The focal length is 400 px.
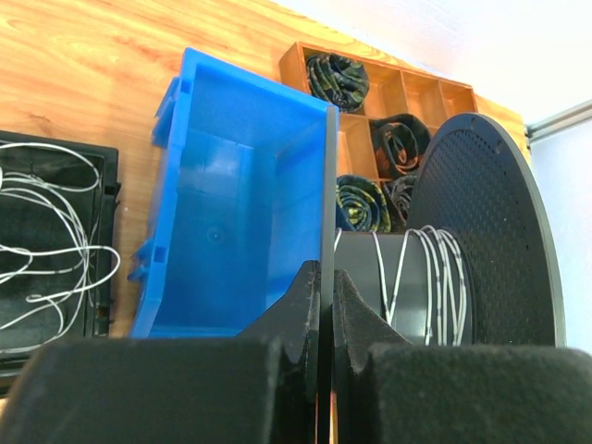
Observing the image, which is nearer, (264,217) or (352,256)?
(352,256)

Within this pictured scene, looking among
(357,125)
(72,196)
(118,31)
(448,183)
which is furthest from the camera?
(357,125)

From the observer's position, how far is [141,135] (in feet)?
1.353

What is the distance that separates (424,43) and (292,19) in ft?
0.726

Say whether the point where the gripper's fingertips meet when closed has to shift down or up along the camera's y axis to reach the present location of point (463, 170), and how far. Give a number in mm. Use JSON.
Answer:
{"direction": "up", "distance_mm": 43}

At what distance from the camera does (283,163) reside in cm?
46.1

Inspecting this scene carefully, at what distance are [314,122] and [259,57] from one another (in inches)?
6.23

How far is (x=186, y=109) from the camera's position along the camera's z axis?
321mm

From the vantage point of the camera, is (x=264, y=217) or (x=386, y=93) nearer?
(x=264, y=217)

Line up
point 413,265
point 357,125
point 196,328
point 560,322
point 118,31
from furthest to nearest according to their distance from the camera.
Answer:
1. point 357,125
2. point 118,31
3. point 196,328
4. point 413,265
5. point 560,322

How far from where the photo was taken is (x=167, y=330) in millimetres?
367

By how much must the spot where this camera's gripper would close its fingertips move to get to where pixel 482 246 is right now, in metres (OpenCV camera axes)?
(0.061, -0.010, 0.002)

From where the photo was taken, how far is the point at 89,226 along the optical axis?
14.14 inches

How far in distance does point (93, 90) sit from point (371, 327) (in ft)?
1.330

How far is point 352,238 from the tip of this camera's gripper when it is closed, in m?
0.041

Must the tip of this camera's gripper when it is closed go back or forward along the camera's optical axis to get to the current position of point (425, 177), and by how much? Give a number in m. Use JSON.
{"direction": "forward", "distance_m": 0.076}

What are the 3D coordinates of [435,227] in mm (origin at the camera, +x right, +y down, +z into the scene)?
(73, 3, 203)

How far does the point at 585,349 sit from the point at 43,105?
3.060 ft

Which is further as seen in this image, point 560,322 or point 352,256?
point 352,256

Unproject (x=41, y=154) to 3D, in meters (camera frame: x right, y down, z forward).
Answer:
(-0.185, -0.050, 0.306)

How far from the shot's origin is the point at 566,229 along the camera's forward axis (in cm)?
78.4

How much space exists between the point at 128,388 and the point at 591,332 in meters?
0.924

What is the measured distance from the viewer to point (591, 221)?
746mm

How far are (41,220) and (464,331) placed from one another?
34.1 centimetres

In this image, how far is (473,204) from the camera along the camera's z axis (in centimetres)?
16.1

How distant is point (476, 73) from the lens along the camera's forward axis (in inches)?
27.21

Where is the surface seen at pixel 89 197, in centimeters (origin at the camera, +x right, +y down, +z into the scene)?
(-17.7, -2.1, 35.8)
